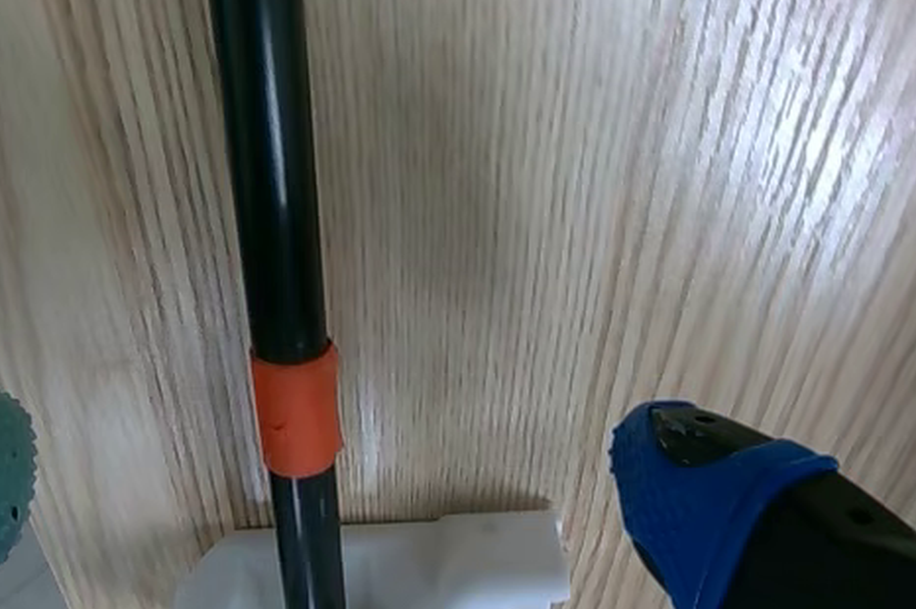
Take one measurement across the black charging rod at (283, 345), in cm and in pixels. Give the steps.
Actual span ≈ 1.2 cm
Edge pixels: (251, 349), (331, 340)
Span in the image = √((331 - 251)² + (349 - 340)²) = 81 px
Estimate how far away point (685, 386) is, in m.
0.15
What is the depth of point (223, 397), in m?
0.15
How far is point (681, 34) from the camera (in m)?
0.11
